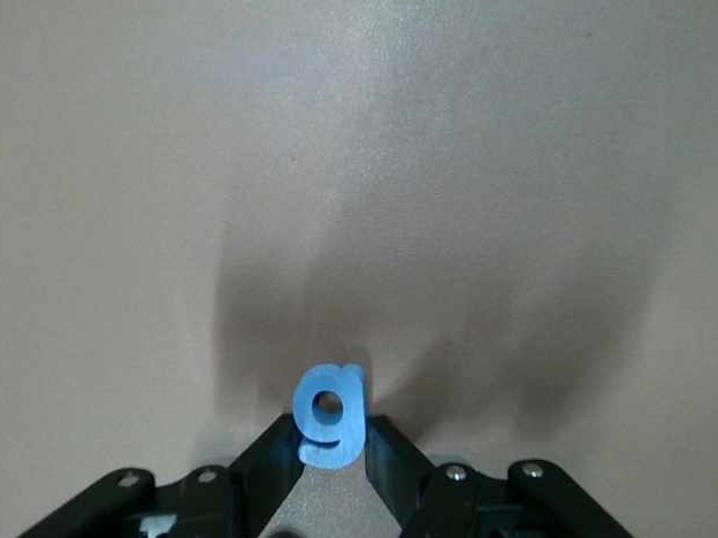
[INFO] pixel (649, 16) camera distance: 12.8cm
